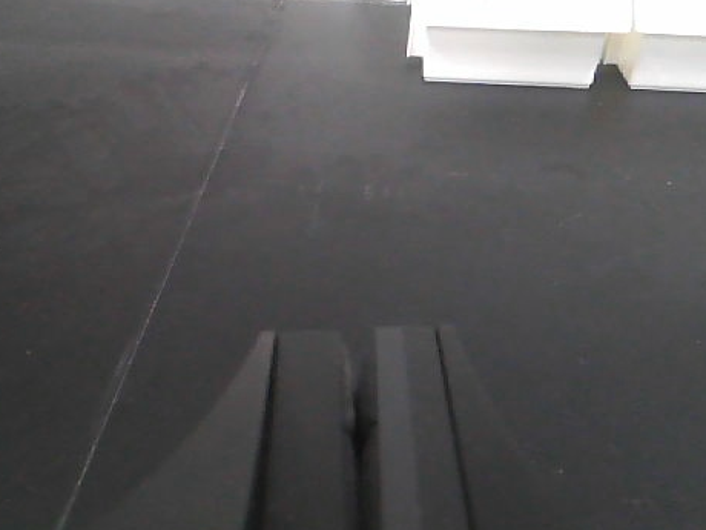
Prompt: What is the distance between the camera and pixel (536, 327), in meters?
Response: Around 0.355 m.

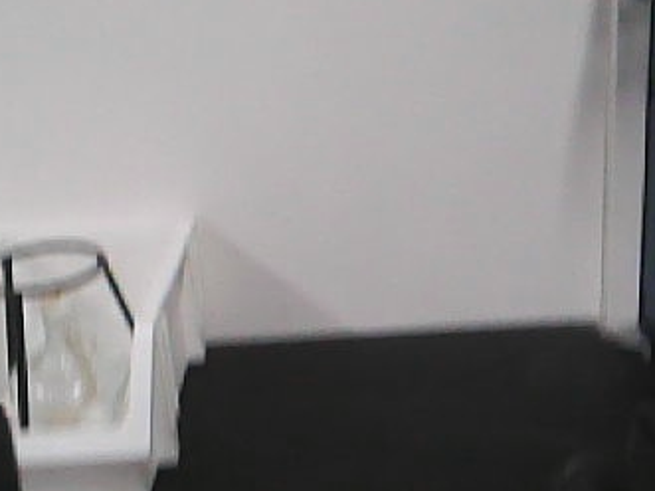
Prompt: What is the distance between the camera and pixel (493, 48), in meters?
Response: Around 0.705 m.

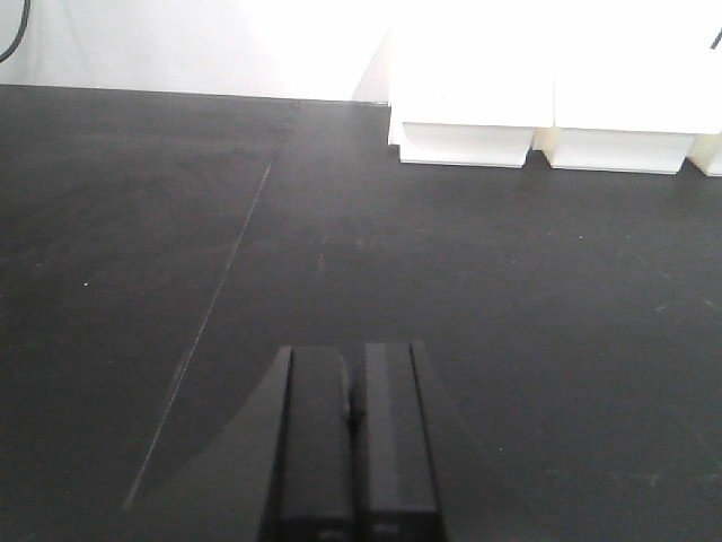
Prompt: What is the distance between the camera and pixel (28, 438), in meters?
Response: Around 0.280 m.

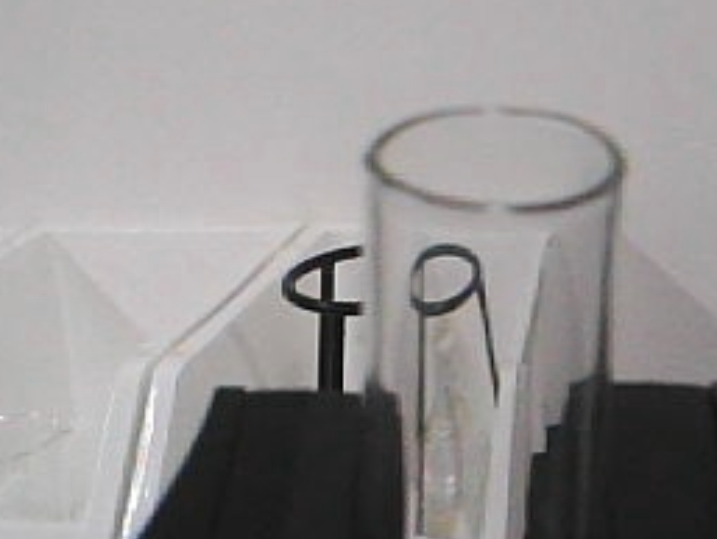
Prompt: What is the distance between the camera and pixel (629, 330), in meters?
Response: Around 0.701 m.

